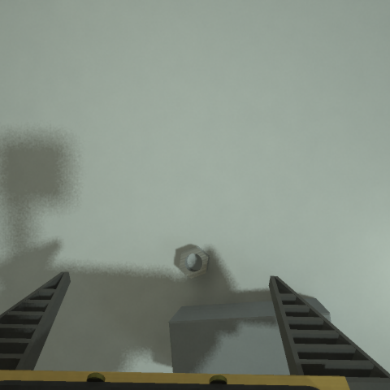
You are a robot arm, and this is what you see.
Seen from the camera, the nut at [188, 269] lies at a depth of 201 millimetres.
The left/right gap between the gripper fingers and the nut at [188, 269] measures 7 millimetres to the right.
